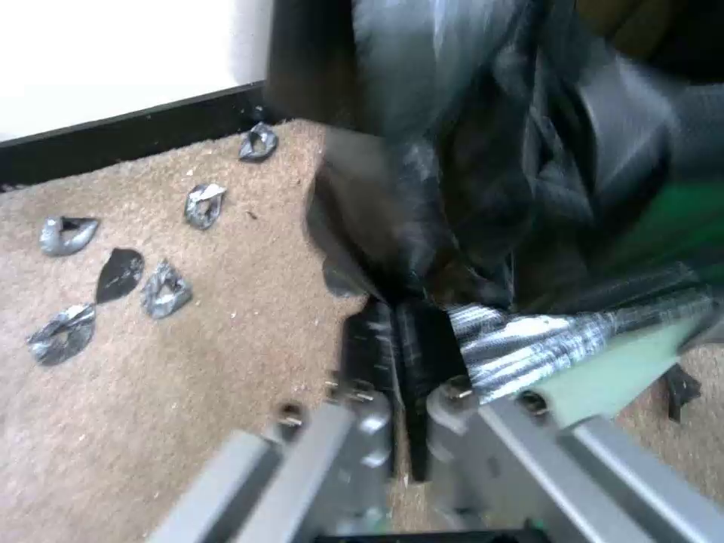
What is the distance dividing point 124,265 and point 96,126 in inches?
6.55

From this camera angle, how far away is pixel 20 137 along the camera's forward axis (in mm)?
469

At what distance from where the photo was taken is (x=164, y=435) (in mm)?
340

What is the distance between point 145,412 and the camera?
350 millimetres

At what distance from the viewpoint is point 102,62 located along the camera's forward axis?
45.3 centimetres

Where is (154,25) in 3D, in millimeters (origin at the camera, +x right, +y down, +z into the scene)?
(-257, -230, 450)

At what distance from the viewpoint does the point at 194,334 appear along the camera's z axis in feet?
1.278

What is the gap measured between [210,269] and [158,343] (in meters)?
0.083

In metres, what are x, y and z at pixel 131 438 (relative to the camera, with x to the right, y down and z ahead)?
(-0.215, 0.115, 0.338)

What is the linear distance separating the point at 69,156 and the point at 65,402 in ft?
0.912

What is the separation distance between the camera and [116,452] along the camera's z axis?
13.08 inches

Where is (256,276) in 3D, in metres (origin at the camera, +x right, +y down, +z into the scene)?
(-0.124, 0.003, 0.426)

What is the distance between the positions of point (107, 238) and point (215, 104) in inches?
7.69

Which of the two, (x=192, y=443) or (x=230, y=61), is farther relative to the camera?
(x=230, y=61)

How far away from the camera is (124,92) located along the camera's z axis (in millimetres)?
481

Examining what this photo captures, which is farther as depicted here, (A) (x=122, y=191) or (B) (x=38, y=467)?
(A) (x=122, y=191)

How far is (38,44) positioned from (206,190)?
0.214 m

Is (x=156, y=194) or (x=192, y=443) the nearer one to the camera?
(x=192, y=443)

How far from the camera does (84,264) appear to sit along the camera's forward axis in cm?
43.4

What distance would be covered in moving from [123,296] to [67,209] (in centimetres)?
16.0

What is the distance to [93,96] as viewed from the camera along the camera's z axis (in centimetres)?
47.1
